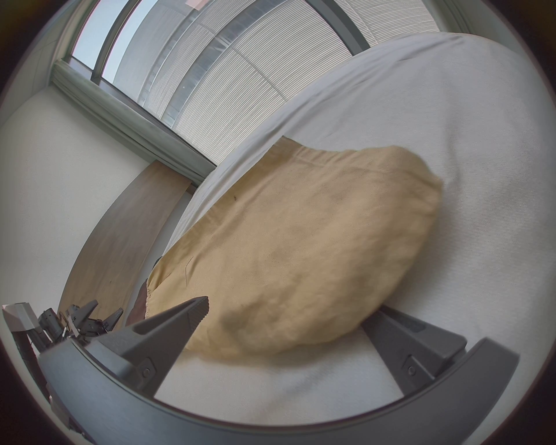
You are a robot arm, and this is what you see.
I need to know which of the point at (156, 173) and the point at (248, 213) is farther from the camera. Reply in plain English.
Probably the point at (156, 173).
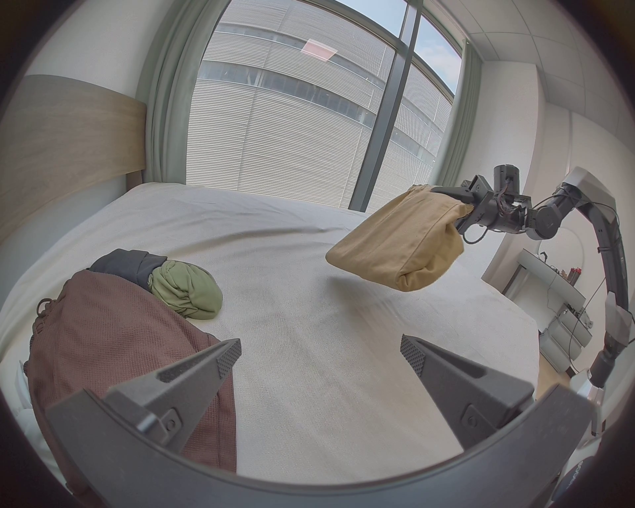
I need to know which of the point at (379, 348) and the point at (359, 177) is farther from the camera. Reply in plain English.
Probably the point at (359, 177).
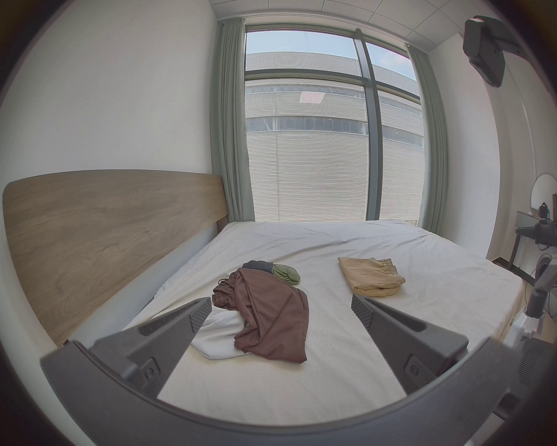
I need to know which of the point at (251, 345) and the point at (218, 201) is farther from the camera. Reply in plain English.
Probably the point at (218, 201).
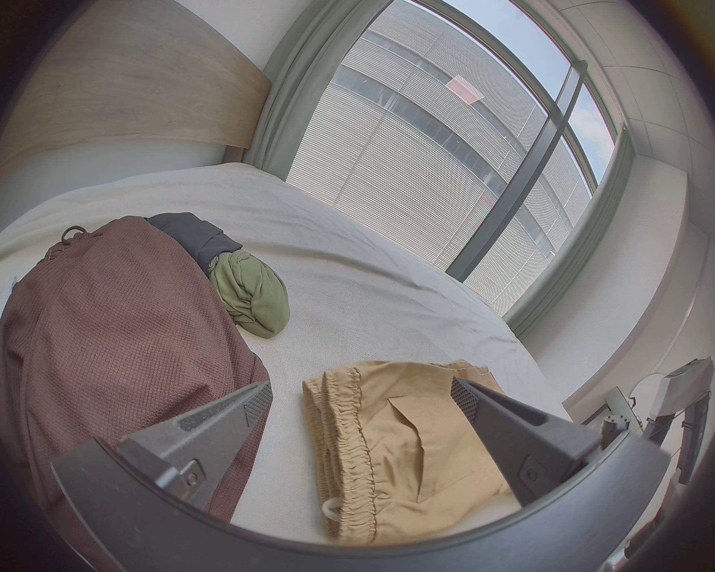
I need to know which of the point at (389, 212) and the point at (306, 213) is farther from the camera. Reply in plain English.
Probably the point at (389, 212).
